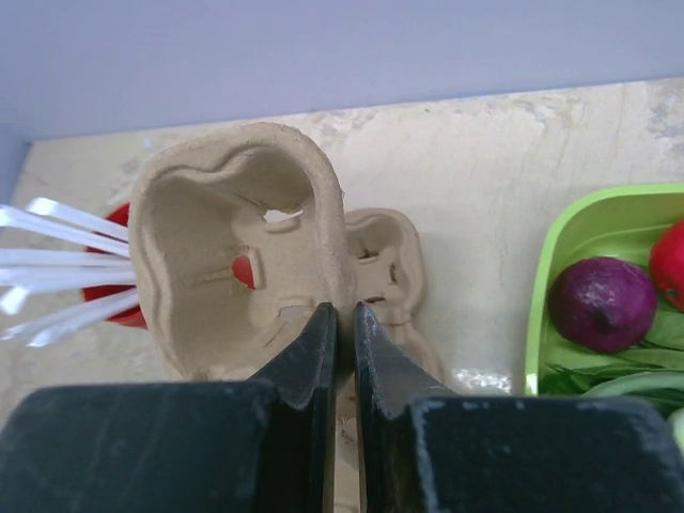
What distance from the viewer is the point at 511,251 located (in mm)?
407

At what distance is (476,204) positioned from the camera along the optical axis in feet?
1.415

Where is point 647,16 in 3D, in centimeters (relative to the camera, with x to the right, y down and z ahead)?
(25.8, -21.4, 36.2)

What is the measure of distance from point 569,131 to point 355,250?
25.1 cm

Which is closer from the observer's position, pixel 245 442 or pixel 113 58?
pixel 245 442

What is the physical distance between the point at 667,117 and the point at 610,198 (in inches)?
6.51

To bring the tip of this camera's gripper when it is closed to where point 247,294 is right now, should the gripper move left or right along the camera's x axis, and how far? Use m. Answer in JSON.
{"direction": "left", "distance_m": 0.047}

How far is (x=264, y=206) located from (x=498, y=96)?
38.0cm

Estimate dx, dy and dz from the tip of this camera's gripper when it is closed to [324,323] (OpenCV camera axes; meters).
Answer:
(-0.006, -0.001, -0.029)

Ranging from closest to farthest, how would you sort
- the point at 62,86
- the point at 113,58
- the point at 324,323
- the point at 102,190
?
the point at 324,323
the point at 113,58
the point at 62,86
the point at 102,190

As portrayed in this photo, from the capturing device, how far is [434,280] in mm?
420

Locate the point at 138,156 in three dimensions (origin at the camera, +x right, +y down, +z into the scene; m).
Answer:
(-0.302, -0.151, 0.593)

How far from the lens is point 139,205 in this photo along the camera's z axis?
0.534 feet

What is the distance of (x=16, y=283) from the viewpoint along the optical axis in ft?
0.975

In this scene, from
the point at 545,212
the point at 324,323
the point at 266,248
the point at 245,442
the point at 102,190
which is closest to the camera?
the point at 245,442

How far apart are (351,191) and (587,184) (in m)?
0.241

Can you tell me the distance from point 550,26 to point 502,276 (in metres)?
0.233

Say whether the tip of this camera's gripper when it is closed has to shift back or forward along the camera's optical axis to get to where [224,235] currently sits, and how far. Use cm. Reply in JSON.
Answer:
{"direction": "forward", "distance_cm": 4.1}

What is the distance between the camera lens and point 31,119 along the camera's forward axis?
2.026 ft

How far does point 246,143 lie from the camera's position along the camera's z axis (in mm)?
143

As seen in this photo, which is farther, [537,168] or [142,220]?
[537,168]

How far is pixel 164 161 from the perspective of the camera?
0.153m

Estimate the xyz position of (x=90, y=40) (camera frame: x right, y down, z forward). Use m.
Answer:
(-0.286, -0.245, 0.457)

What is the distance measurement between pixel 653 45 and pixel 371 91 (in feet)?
0.907

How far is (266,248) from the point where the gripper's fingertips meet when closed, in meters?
0.060

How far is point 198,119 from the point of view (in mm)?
572

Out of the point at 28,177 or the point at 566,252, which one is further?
the point at 28,177
